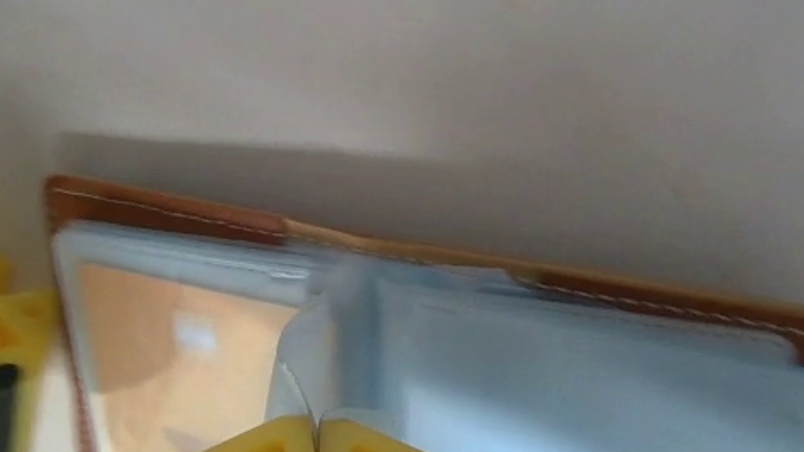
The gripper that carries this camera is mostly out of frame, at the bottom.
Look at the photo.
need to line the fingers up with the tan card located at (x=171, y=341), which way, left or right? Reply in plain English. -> Left, judging by the image.
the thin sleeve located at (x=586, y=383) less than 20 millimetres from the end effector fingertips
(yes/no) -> no
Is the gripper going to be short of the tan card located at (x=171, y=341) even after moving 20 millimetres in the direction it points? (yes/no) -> yes
